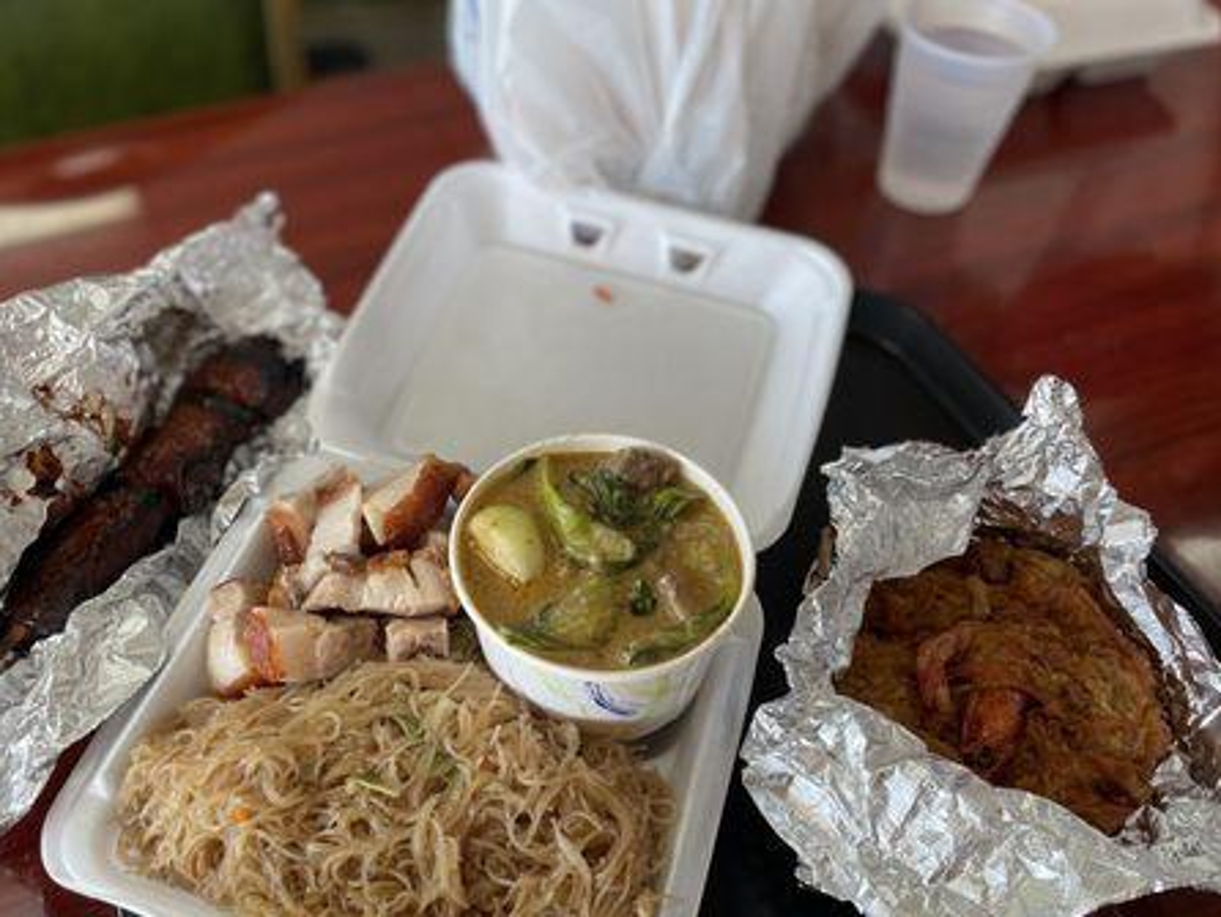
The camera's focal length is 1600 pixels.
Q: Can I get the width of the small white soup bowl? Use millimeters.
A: 97
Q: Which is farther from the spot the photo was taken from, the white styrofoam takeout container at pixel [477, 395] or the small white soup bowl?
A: white styrofoam takeout container
